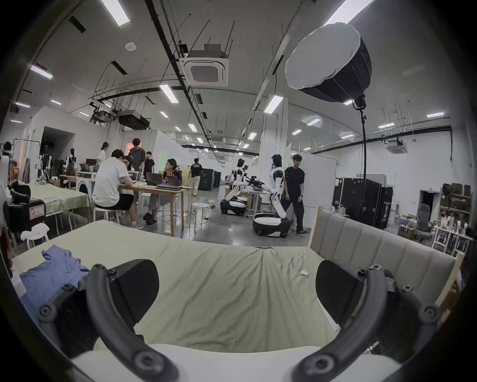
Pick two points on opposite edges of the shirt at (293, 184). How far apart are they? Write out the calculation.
Actual size ≈ 60.8 cm
Edge pixels: (292, 197), (295, 168)
Size in pixels = √((295 − 292)² + (197 − 168)²) = 29 px
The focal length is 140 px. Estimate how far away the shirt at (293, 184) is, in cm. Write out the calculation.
Distance from the camera = focal length × actual size / size in pixels = 140 × 60.8 / 29 = 293.5 cm
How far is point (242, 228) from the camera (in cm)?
289.1
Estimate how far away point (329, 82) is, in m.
0.614
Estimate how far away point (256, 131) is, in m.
7.080
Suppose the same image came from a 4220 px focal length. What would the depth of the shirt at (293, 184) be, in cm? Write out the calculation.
Distance from the camera = focal length × actual size / size in pixels = 4220 × 60.8 / 29 = 8847.4 cm
